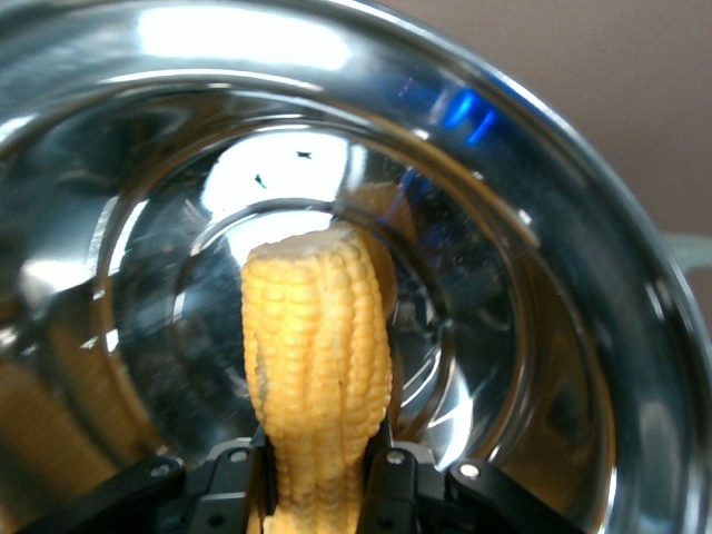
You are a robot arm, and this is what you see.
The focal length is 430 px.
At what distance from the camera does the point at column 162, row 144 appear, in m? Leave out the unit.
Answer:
0.149
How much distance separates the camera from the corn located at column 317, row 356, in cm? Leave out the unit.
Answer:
11.4
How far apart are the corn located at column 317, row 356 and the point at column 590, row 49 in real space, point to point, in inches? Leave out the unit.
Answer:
6.9
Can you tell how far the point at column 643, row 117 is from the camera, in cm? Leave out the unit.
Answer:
18.7
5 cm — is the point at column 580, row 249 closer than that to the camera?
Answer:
nope
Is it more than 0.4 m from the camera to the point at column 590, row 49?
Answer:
nope
